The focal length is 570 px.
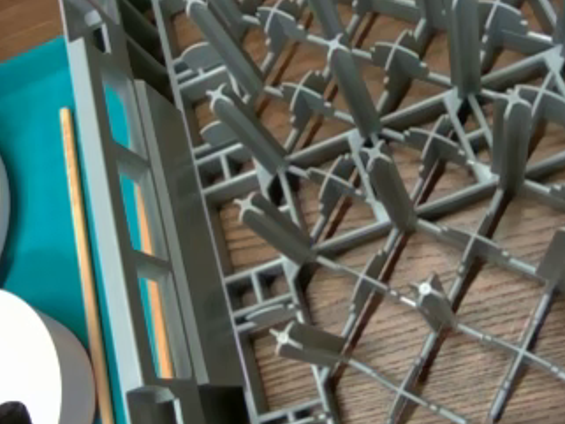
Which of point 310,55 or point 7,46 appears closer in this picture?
point 310,55

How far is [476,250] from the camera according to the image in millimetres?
270

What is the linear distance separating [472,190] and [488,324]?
0.06 m

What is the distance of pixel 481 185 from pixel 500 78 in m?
0.06

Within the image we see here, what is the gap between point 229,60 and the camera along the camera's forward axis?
299 millimetres

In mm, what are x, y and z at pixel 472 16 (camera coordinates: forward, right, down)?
(228, 77, -78)

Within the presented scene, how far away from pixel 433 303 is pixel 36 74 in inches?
12.59

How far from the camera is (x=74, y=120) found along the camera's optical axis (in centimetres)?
38.7

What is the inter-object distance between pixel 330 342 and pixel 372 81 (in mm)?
148

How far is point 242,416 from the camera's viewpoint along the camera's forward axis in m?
0.28

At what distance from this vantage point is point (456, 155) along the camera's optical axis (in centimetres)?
28.6

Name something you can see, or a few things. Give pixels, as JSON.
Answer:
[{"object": "grey plastic lattice dish rack", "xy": [486, 141]}]

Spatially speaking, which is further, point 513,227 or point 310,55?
point 310,55

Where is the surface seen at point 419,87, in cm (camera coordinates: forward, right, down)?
(31.0, 7.5, -6.8)

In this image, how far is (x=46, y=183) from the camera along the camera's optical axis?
14.95 inches

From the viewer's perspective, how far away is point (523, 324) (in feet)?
0.85

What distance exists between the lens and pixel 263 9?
0.33m

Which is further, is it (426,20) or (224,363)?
(426,20)
